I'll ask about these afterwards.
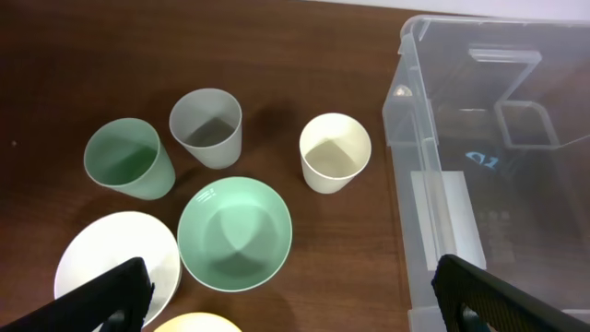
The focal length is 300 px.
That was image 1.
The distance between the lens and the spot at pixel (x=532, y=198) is 15.4 in.
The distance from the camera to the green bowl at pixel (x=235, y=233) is 14.1 in.
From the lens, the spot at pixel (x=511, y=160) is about 16.2 in away.
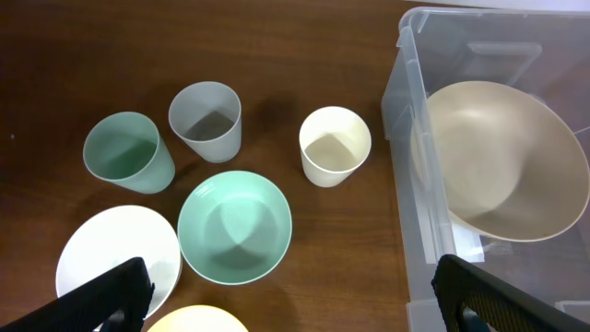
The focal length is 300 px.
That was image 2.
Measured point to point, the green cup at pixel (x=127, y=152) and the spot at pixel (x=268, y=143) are 6.8 in apart.
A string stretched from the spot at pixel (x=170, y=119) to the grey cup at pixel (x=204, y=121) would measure 2.8 in.
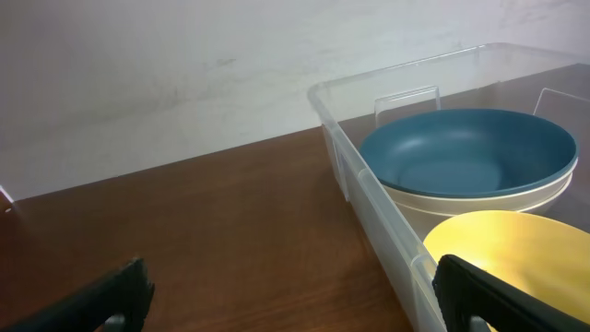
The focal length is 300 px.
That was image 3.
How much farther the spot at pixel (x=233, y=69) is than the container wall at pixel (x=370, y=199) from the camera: 14.7 in.
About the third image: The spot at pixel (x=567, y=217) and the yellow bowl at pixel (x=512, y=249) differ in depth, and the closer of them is the yellow bowl at pixel (x=512, y=249).
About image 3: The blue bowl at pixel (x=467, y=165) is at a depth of 14.5 in.
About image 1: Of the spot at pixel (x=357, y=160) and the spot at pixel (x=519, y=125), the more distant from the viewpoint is the spot at pixel (x=519, y=125).
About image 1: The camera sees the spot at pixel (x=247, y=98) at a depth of 17.3 in.
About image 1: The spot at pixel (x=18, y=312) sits 12.5 in from the camera.
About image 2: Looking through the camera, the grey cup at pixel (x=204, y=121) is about 15.2 in away.
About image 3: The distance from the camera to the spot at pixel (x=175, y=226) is 17.0 in.
